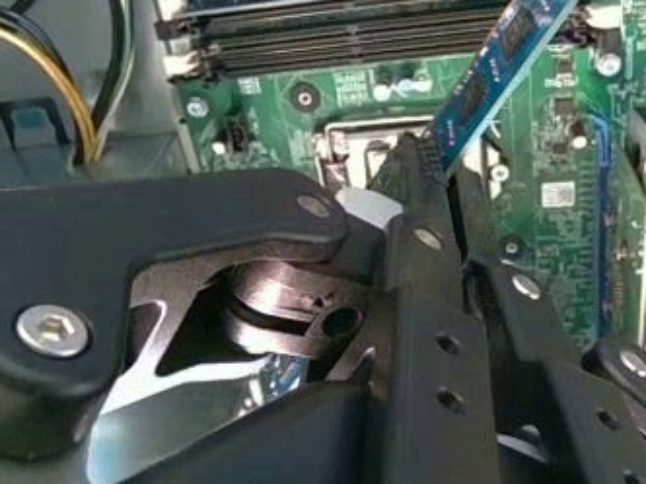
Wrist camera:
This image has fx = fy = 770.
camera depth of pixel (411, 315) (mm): 99
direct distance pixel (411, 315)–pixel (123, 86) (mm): 230
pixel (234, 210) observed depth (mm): 107
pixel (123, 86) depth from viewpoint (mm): 300
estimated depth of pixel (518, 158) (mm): 300
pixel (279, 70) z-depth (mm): 290
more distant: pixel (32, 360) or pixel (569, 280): pixel (569, 280)
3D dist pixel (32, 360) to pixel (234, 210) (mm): 39
